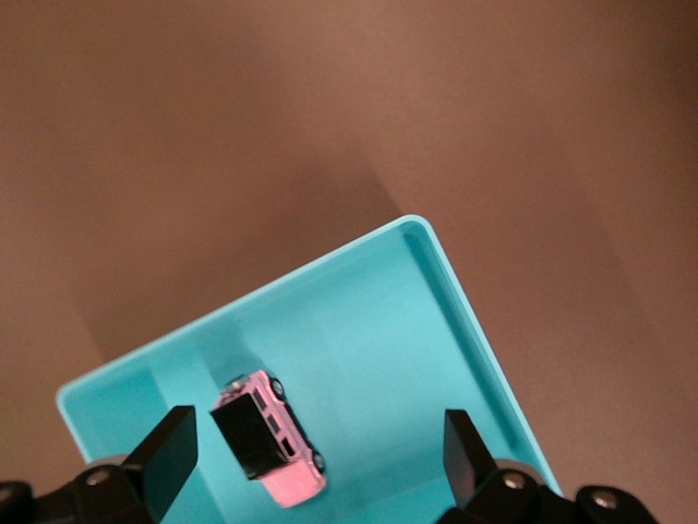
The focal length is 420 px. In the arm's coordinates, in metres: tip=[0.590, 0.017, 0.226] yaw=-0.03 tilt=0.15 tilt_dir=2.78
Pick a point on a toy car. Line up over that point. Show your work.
Toy car: at (255, 419)
Where the gripper would land: (372, 311)
Error right in the picture ≈ -0.095 m
Error up in the picture ≈ -0.085 m
Picture right, in the arm's axes = (cos(yaw), sin(yaw)) = (cos(-0.03), sin(-0.03)) = (1.000, -0.030)
Picture up, in the arm's axes = (-sin(yaw), cos(yaw)) = (0.030, 1.000)
Move = error right × picture right + error up × picture up = -0.095 × (1.000, -0.030) + (-0.085) × (0.030, 1.000) = (-0.098, -0.082) m
Target = tip + move = (0.590, 0.017) + (-0.098, -0.082) = (0.492, -0.065) m
Length of the move = √((-0.098)² + (-0.082)²) = 0.128 m
Lined up before moving (within 0.02 m)? 0.128 ≥ 0.02, so no
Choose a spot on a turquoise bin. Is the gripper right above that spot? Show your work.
Turquoise bin: at (369, 333)
Where the gripper would land: (372, 311)
Error right in the picture ≈ -0.003 m
Error up in the picture ≈ -0.021 m
Picture right, in the arm's axes = (cos(yaw), sin(yaw)) = (cos(-0.03), sin(-0.03)) = (1.000, -0.030)
Picture up, in the arm's axes = (-sin(yaw), cos(yaw)) = (0.030, 1.000)
Move = error right × picture right + error up × picture up = -0.003 × (1.000, -0.030) + (-0.021) × (0.030, 1.000) = (-0.004, -0.021) m
Target = tip + move = (0.590, 0.017) + (-0.004, -0.021) = (0.586, -0.004) m
Length of the move = √((-0.004)² + (-0.021)²) = 0.021 m
Lined up (within 0.02 m)? 0.021 ≥ 0.02, so no
